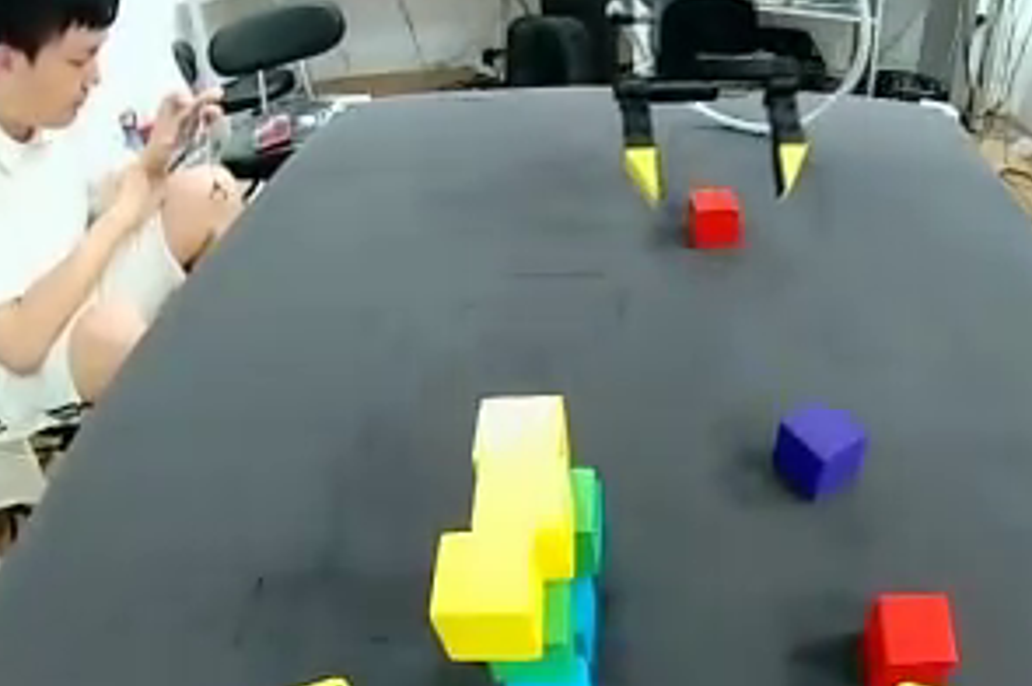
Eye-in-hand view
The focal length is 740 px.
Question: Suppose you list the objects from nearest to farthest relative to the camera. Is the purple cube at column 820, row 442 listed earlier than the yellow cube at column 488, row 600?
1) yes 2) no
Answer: 2

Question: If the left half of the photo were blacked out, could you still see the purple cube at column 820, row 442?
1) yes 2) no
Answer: 1

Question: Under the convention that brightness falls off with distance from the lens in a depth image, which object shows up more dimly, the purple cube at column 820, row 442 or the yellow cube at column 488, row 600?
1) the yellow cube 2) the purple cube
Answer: 2

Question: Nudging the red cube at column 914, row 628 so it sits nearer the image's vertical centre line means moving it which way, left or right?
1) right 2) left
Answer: 2

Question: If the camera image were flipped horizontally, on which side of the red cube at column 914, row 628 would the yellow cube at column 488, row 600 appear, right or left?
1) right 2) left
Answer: 1

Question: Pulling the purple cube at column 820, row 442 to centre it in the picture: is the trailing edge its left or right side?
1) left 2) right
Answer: 2

